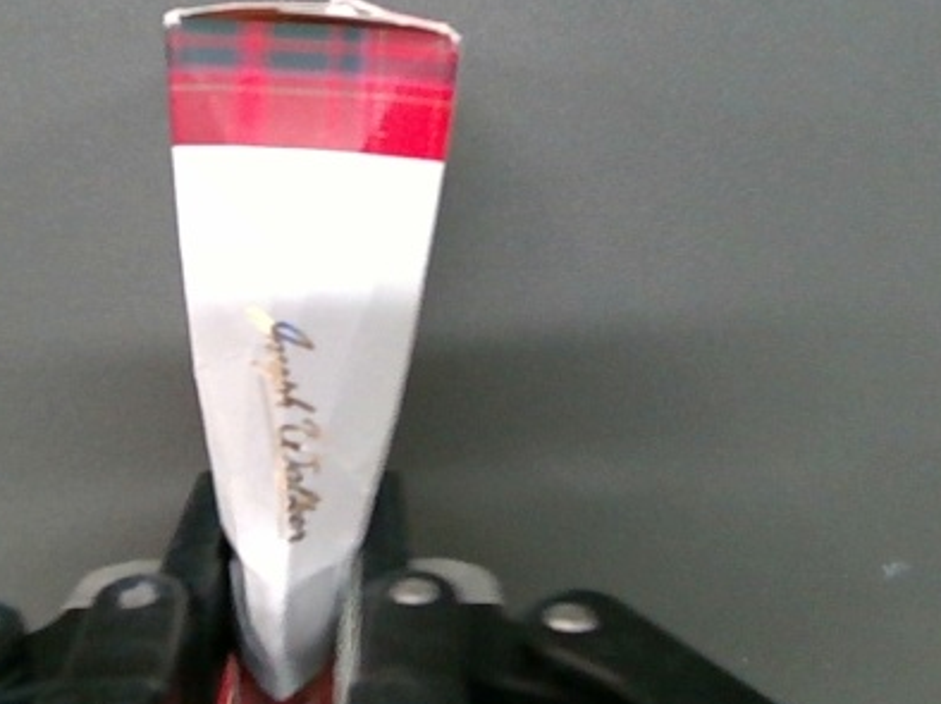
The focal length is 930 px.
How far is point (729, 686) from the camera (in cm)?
9.7
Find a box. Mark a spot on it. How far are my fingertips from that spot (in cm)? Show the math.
Where the fingertips would meet: pixel (289, 514), depth ≈ 16.3 cm
Box: pixel (304, 325), depth ≈ 12.1 cm
Ahead = object depth - fingertip depth = 12.1 - 16.3 = -4.2 cm
Right of the fingertips ≈ 0.5 cm
Down from the fingertips ≈ -3.8 cm
Straight-line distance = √(ahead² + right² + down²) = √((-4.2)² + 0.5² + (-3.8)²) = 5.7 cm
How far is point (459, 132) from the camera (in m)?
0.230
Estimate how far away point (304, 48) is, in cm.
12.0
